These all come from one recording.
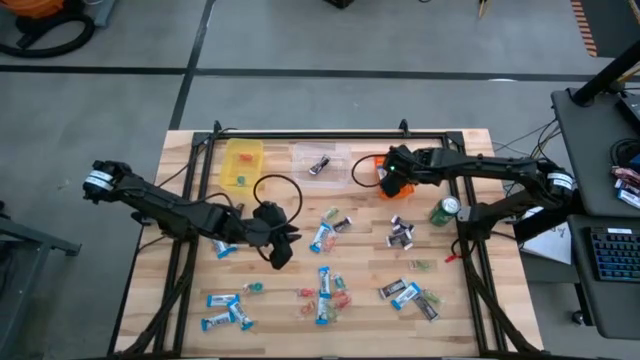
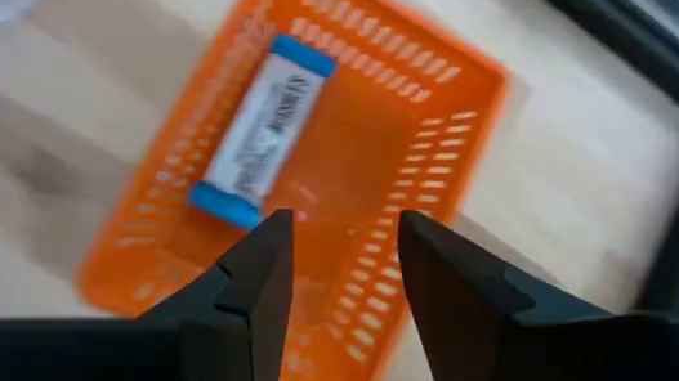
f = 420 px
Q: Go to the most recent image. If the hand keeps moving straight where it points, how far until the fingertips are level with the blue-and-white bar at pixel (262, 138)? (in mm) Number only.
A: 92
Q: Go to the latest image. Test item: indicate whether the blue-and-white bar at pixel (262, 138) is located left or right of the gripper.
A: left
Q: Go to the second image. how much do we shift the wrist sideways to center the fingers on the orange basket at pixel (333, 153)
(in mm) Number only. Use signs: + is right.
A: -3
